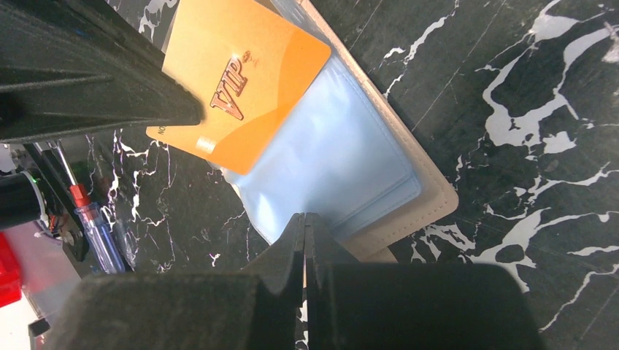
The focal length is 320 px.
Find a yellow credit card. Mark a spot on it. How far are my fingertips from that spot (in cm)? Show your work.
Where the fingertips would meet: pixel (293, 215), depth ≈ 14.9 cm
Yellow credit card: pixel (244, 58), depth ≈ 12.5 cm
Ahead = object depth − fingertip depth = 12.5 − 14.9 = -2.4 cm
Right of the fingertips ≈ -1.8 cm
Down from the fingertips ≈ -6.5 cm
Straight-line distance = √(ahead² + right² + down²) = √((-2.4)² + (-1.8)² + (-6.5)²) = 7.2 cm
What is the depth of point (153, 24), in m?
0.19
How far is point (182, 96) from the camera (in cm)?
13.1
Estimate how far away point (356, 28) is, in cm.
12.1
